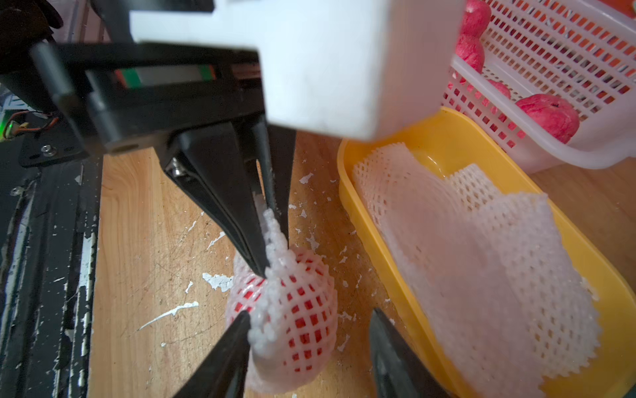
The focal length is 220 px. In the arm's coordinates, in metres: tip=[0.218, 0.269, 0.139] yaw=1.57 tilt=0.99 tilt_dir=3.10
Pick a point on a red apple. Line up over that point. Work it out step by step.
Red apple: pixel (308, 305)
Where the gripper would land: (311, 322)
Error right in the picture ~ -0.002 m
Error up in the picture ~ 0.006 m
Picture right, in the arm's axes = (cos(yaw), sin(yaw)) = (cos(1.57), sin(1.57)) = (0.001, 1.000)
Picture up, in the arm's axes = (-sin(yaw), cos(yaw)) = (-1.000, 0.001)
Move = error right * picture right + error up * picture up = -0.002 * (0.001, 1.000) + 0.006 * (-1.000, 0.001) = (-0.006, -0.002) m
New position = tip + move = (0.218, 0.269) + (-0.006, -0.002) = (0.212, 0.267) m
Distance to move = sqrt((-0.006)**2 + (-0.002)**2) = 0.006 m
Lined up before moving (within 0.02 m)? 0.006 < 0.02, so yes
